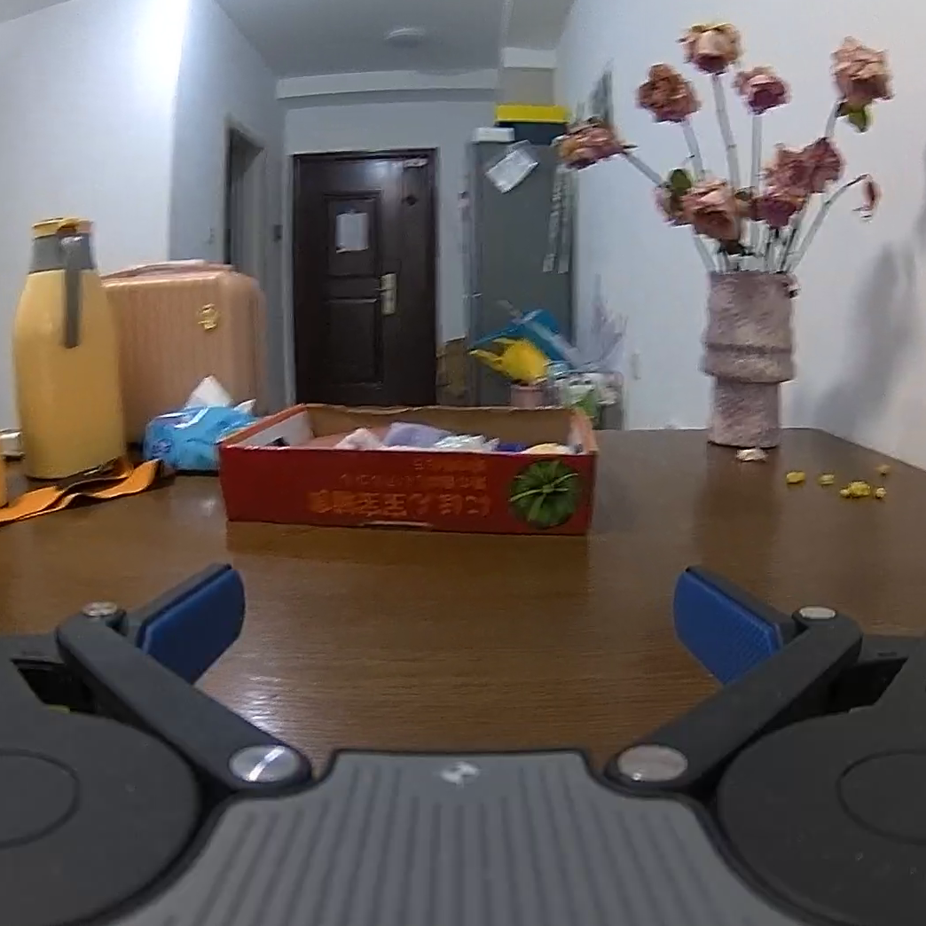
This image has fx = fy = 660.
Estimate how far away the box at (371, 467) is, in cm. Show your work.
Physical size: about 32.8 cm
Edges: (220, 463), (596, 473)
Size in pixels = sqrt((596 - 220)^2 + (473 - 463)^2) = 376 px
Depth = focal length * physical size / size in pixels = 660 * 32.8 / 376 = 57.6 cm
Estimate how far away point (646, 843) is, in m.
0.04
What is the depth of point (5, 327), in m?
2.87
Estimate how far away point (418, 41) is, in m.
3.98
